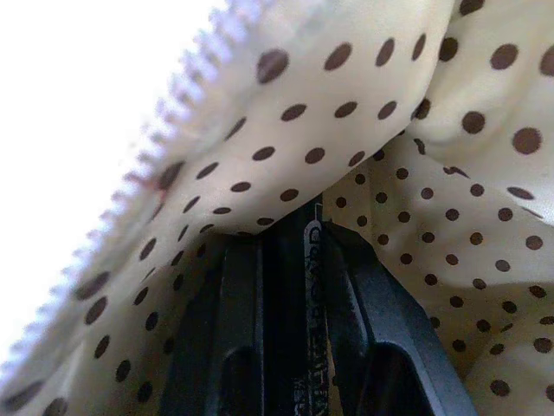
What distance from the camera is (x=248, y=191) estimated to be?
7.2 cm

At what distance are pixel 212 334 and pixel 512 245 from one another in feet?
0.28

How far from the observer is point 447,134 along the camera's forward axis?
71mm

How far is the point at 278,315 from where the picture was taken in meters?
0.08

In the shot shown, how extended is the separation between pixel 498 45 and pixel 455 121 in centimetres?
1.4

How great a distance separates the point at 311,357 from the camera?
0.267 feet

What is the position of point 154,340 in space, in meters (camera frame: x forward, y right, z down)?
(0.077, -0.026, 0.030)

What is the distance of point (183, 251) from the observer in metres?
0.07

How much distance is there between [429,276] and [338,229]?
41 millimetres

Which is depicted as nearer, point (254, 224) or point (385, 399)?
point (385, 399)

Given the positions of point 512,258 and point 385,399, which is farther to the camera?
point 512,258

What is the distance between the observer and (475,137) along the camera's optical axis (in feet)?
0.22

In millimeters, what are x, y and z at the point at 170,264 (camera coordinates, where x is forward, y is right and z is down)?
(73, -22, 12)

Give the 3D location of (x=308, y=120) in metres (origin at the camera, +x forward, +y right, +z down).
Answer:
(0.060, 0.006, -0.015)

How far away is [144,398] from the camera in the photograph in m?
0.07

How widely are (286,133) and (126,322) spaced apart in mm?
49

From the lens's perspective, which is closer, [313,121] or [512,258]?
[313,121]

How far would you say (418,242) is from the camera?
106mm

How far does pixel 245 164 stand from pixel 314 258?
0.03 m

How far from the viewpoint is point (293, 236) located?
0.08 metres
